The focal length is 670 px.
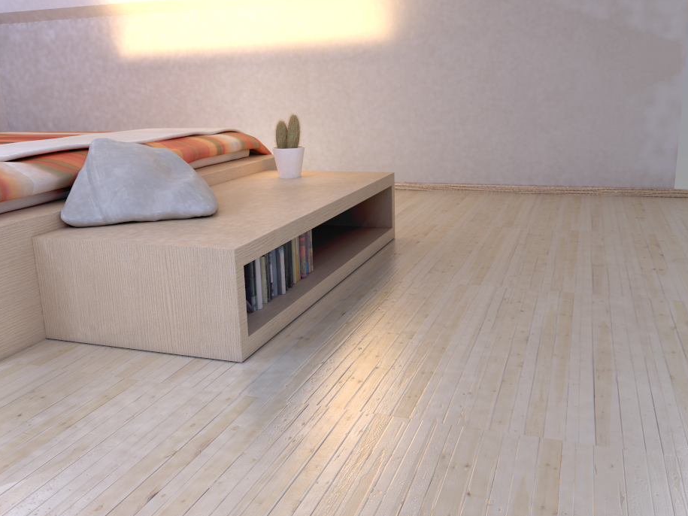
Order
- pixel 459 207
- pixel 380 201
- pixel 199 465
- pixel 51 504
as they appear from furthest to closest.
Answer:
pixel 459 207, pixel 380 201, pixel 199 465, pixel 51 504

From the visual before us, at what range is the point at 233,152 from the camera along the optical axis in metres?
3.18

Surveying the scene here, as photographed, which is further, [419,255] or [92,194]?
[419,255]

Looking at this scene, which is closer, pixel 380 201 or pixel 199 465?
pixel 199 465

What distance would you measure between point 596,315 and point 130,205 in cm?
144

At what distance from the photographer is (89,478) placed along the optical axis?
49.0 inches

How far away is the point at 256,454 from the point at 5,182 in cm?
115

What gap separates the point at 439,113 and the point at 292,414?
10.4 ft

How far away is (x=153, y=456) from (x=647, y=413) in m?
1.03

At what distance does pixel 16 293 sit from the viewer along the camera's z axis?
1842 mm

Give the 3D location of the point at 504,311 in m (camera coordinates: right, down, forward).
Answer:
(0.50, 0.17, 2.07)

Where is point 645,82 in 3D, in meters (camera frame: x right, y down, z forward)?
(1.74, -1.01, 3.83)

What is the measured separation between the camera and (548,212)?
3.58m

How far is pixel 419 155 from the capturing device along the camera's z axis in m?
4.38

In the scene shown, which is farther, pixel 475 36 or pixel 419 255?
pixel 475 36

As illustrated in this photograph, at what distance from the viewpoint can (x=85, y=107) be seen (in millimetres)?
5174

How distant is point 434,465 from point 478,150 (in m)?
3.25

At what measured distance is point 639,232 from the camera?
308 cm

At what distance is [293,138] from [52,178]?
1123 millimetres

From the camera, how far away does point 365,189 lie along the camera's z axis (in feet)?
8.66

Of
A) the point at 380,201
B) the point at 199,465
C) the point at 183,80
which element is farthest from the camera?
the point at 183,80

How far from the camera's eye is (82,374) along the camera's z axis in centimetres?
170

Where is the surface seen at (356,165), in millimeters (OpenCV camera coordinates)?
(87, -629, 4546)
